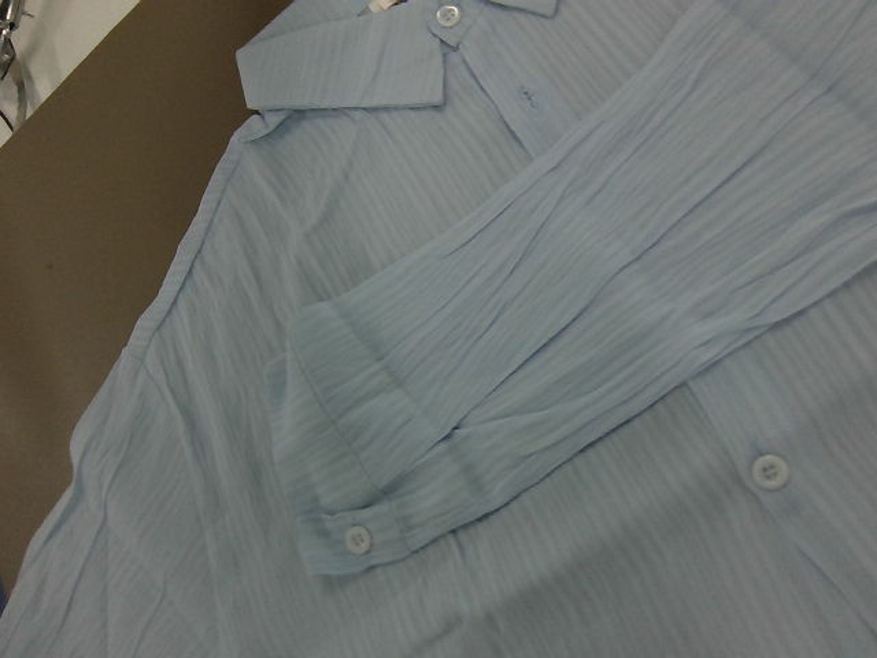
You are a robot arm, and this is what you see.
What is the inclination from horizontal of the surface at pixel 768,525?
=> 4 deg.
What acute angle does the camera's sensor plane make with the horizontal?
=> 25 deg.
